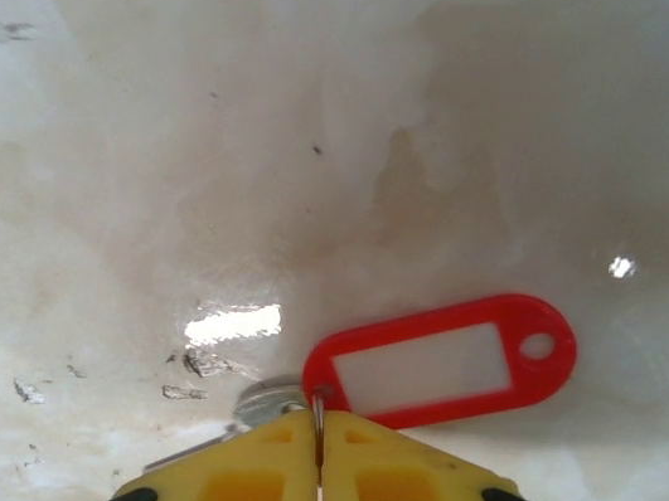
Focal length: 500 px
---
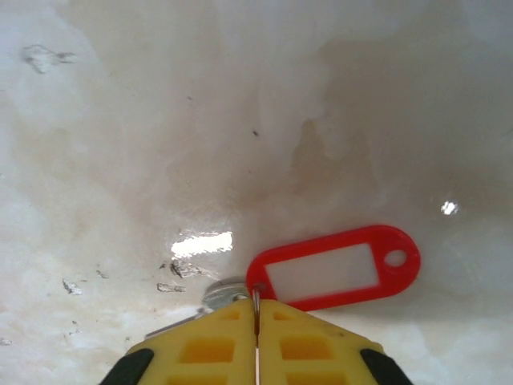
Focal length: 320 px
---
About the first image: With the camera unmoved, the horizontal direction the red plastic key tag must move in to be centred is left.
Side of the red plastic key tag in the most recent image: right.
